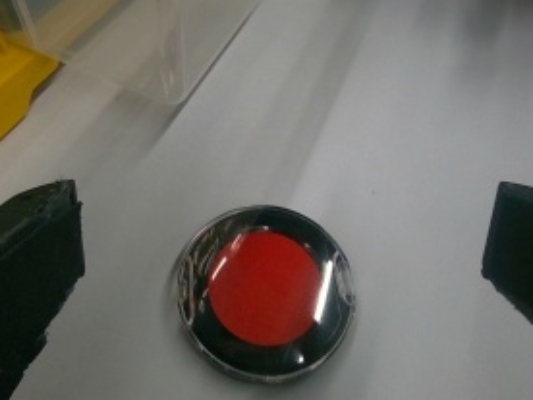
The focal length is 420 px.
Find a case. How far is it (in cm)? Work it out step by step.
Position in the image: (265, 290)
Edge pixels: (178, 294), (354, 294)
Size in the image = 354 - 178 = 176 px
Physical size ~ 6.2 cm
Distance = focal length * physical size / size in the image = 420 * 6.2 / 176 = 14.8 cm
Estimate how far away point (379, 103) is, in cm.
21.5
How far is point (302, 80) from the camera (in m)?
0.222
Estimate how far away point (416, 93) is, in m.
0.221
